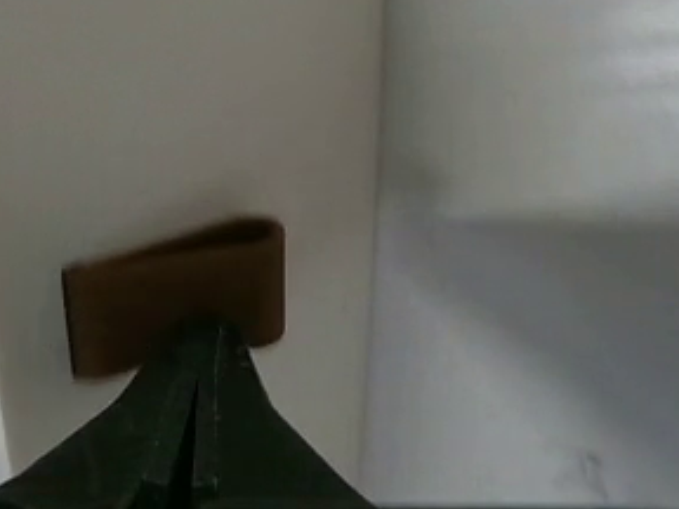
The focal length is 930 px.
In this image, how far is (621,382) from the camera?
14.5 centimetres

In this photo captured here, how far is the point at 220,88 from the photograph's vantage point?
144 mm

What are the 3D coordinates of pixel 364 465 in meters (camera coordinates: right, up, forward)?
(0.005, -0.046, 0.204)

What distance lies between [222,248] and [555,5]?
0.06 m

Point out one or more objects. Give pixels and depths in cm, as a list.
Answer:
- small brown tab handle (173, 293): 14.5 cm

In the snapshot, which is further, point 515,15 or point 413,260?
point 413,260

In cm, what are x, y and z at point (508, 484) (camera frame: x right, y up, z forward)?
(3.0, -4.1, 17.0)

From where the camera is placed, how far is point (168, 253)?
145mm

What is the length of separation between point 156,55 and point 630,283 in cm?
7.7

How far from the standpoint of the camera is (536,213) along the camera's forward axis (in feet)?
0.48

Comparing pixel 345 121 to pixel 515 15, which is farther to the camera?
pixel 345 121

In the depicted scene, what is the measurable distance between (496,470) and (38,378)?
0.273ft

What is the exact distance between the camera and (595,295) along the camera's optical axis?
0.472 feet

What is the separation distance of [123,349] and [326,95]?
0.05 meters

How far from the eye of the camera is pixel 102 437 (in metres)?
0.09

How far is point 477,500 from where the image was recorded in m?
0.18

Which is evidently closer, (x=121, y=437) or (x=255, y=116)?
(x=121, y=437)

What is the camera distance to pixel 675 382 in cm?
13.7
